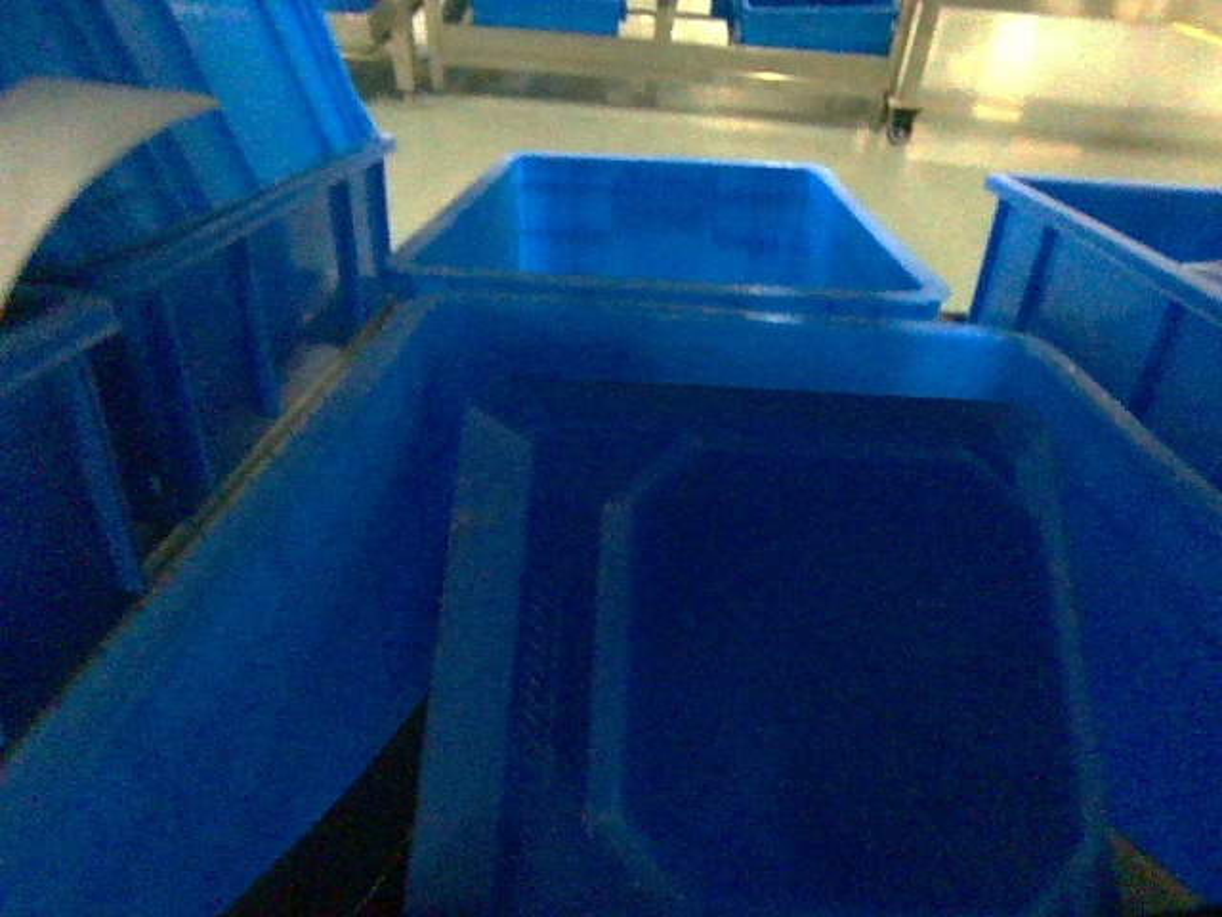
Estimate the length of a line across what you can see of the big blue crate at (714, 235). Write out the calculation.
Actual size ≈ 32.7 cm
Edge pixels: (430, 222), (899, 244)
Apparent size = sqrt((899 - 430)^2 + (244 - 222)^2) = 470 px
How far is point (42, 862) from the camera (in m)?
0.14
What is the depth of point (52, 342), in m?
0.33
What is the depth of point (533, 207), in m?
0.80
